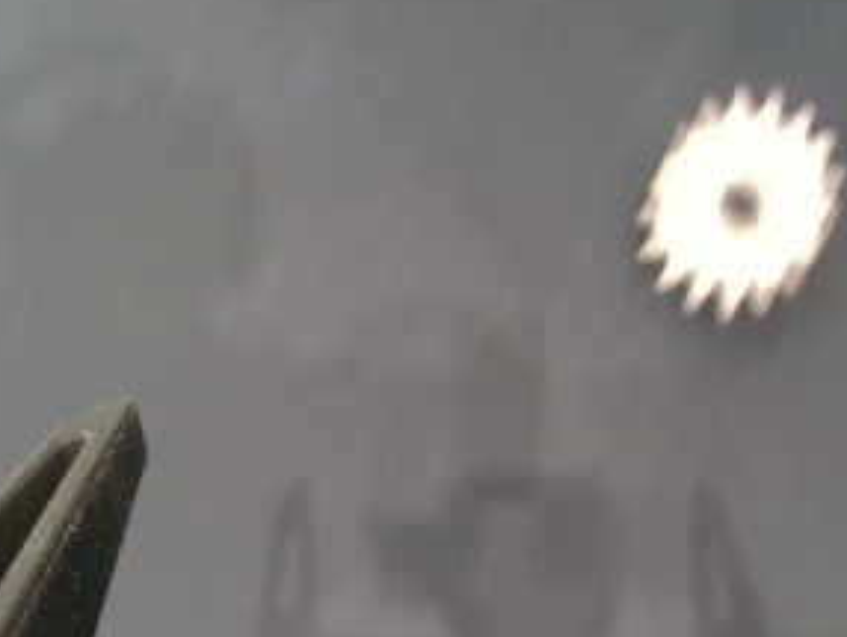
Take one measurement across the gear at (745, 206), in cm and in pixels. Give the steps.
True size ≈ 4.0 cm
Edge pixels: (660, 166), (821, 242)
Apparent size = √((821 - 660)² + (242 - 166)²) = 178 px
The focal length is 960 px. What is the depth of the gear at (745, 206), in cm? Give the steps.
Distance from the camera = focal length × true size / apparent size = 960 × 4.0 / 178 = 21.6 cm
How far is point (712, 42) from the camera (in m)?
0.24
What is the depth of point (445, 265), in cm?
24.2
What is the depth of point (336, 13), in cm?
24.2
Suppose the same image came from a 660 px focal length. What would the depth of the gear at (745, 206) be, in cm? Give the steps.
Distance from the camera = focal length × true size / apparent size = 660 × 4.0 / 178 = 14.8 cm
